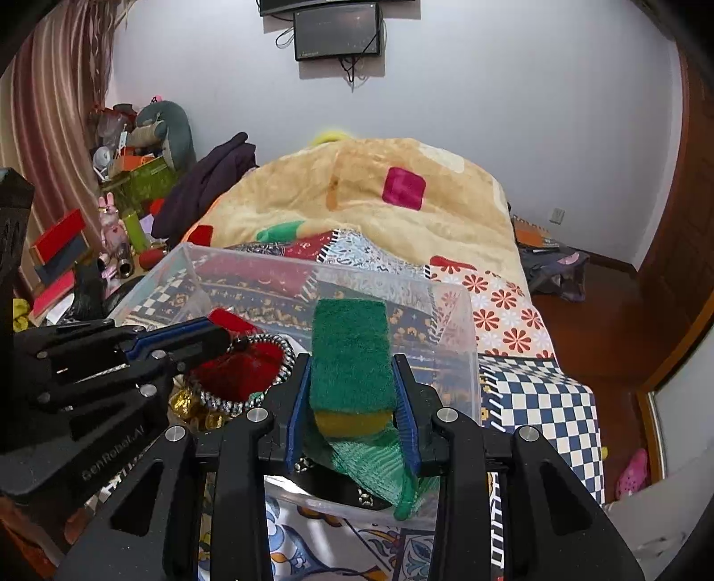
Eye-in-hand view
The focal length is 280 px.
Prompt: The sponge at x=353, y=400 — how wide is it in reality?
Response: 3.1 centimetres

